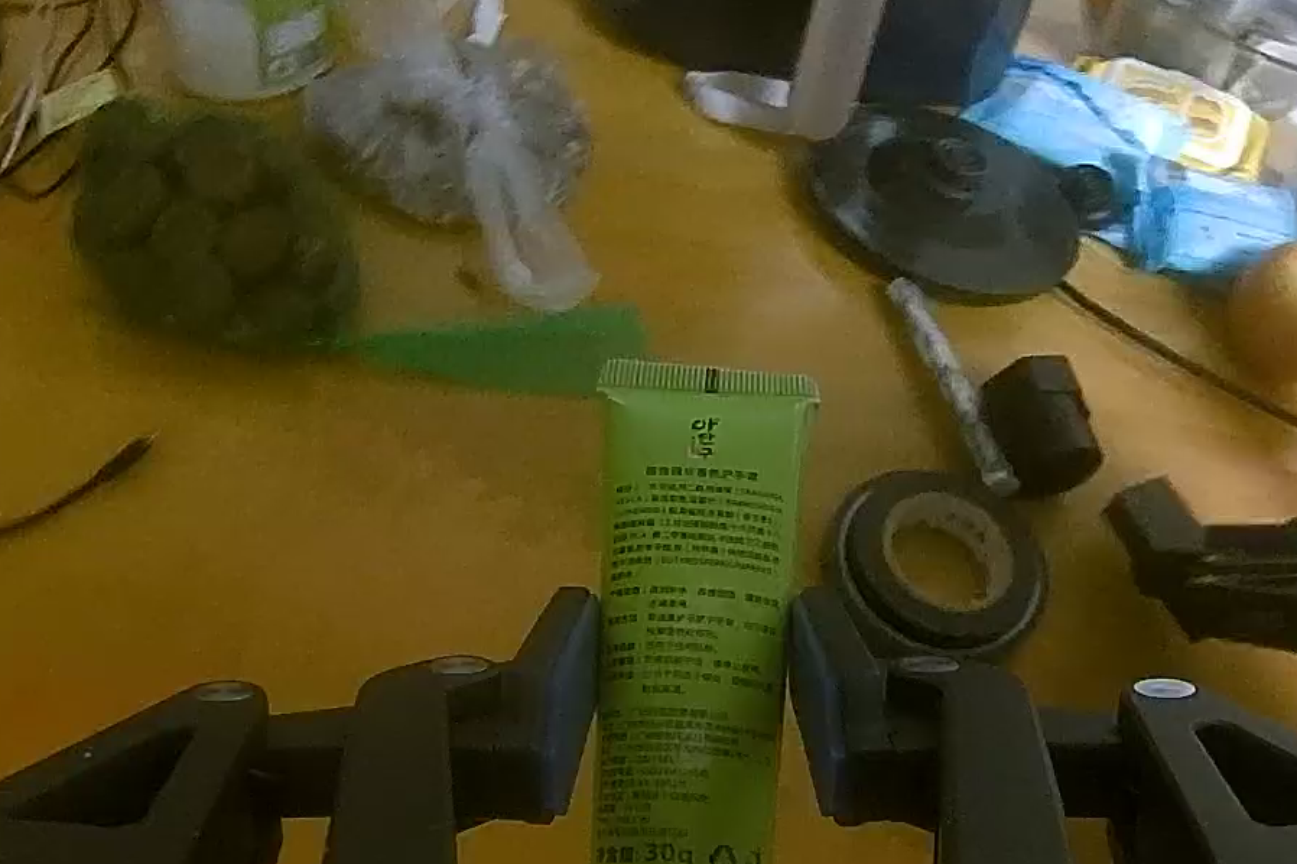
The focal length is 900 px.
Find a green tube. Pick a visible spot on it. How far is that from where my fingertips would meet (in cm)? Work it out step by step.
Where the fingertips would meet: pixel (696, 597), depth ≈ 13.1 cm
Green tube: pixel (702, 452), depth ≈ 12.5 cm
Forward = object depth − fingertip depth = 12.5 − 13.1 = -0.6 cm
Right of the fingertips ≈ 0.1 cm
Down from the fingertips ≈ -2.2 cm
Total distance = √(forward² + right² + down²) = √((-0.6)² + 0.1² + (-2.2)²) = 2.3 cm
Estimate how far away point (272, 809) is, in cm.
8.1
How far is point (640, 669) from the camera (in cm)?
11.9
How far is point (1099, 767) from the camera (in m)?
0.09
